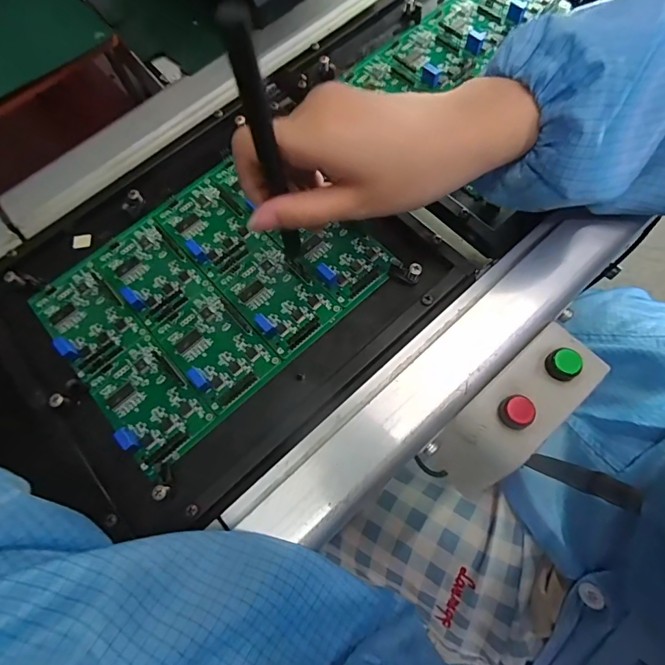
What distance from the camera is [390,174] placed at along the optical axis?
20.4 cm

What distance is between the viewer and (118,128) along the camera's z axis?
33.5 centimetres

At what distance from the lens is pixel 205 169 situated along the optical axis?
0.327 metres

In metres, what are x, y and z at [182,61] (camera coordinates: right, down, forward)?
(-0.125, -0.225, 0.355)

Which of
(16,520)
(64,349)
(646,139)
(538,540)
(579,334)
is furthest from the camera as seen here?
(579,334)

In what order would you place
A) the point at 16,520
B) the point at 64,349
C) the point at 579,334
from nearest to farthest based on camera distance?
the point at 16,520
the point at 64,349
the point at 579,334

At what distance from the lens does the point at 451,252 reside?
27.9 cm

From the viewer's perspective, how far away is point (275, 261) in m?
0.292

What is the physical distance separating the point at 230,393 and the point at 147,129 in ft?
0.733

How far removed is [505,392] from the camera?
9.39 inches

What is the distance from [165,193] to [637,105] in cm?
29.6

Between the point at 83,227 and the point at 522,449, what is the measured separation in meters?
0.328

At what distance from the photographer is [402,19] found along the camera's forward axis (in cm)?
37.0

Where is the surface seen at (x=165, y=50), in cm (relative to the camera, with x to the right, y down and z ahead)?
(-14.2, -24.0, 36.3)

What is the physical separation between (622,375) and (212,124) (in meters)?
0.441

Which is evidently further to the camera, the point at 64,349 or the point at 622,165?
the point at 64,349

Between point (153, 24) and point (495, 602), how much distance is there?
0.606m

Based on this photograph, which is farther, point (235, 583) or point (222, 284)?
point (222, 284)

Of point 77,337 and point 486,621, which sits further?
point 486,621

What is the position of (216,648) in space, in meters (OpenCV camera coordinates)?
(-0.047, 0.130, 0.175)

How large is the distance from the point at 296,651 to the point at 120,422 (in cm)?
15.8

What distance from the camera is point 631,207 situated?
10.21 inches

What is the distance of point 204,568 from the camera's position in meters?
0.193
